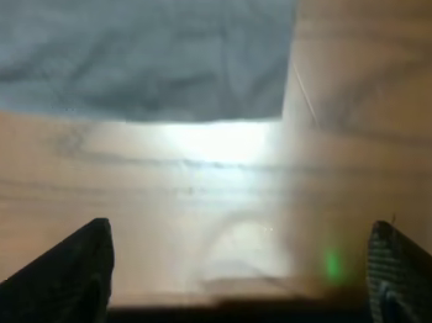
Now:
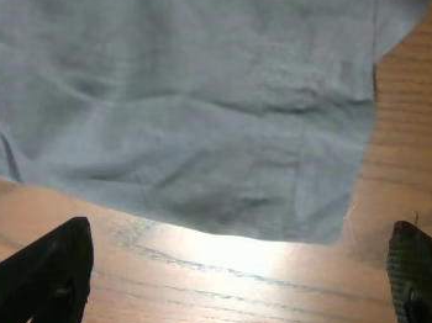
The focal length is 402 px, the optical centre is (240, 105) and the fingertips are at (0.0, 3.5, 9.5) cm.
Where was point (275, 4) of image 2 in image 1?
out of view
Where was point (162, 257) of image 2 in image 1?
[113, 159]
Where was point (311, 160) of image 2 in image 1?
[237, 23]
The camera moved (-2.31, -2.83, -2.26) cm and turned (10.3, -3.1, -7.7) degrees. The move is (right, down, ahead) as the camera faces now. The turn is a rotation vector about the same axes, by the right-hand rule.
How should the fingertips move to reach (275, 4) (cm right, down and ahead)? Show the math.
Match in image 1: out of view, so can't triangulate
Depth by eye ≈ 17.4 cm
Right of the camera = (x - centre x) · depth / focal length = (275 - 240) · 17.4 / 402 = 1.5 cm
Down from the camera = (y - centre y) · depth / focal length = (4 - 105) · 17.4 / 402 = -4.4 cm
From the fingertips = (right, down, depth) - fingertips = (1.5, -4.4, 17.4) - (0.0, 3.5, 9.5) = (1.5, -7.9, 7.9) cm
If I closed now, would that point be between the fingertips? no
